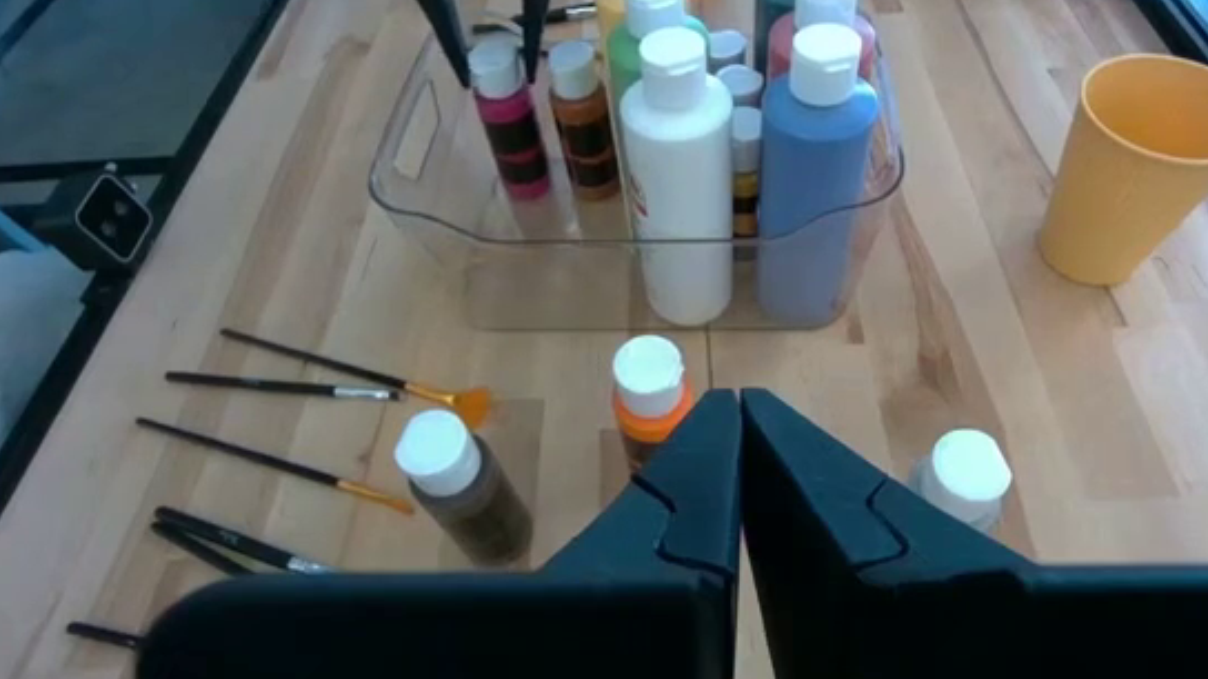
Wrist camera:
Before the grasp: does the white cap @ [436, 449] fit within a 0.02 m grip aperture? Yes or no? No.
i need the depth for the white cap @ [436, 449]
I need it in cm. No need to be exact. 26 cm.
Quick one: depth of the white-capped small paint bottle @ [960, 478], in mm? 243 mm.
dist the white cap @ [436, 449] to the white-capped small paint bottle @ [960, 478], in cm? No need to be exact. 19 cm.
